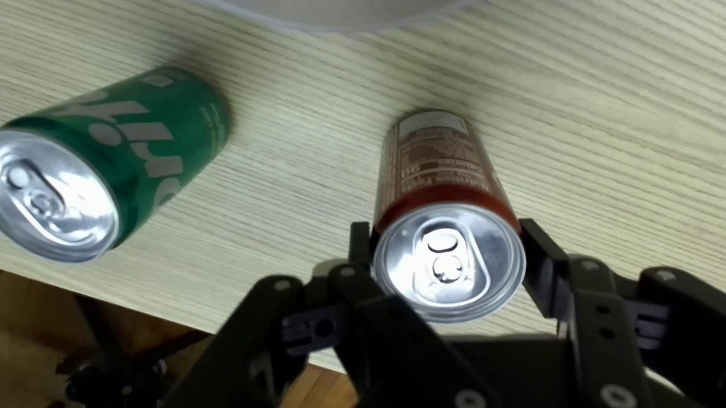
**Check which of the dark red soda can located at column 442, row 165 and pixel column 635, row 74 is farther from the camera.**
pixel column 635, row 74

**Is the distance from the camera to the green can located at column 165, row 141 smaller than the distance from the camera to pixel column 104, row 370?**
yes

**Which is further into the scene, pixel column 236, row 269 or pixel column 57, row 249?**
pixel column 236, row 269

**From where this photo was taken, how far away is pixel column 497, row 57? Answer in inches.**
8.3 inches

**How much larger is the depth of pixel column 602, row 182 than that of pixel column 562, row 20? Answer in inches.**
1.5 inches

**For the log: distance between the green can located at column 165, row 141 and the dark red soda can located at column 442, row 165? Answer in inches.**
4.5 inches

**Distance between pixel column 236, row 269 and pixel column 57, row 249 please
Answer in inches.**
5.6 inches

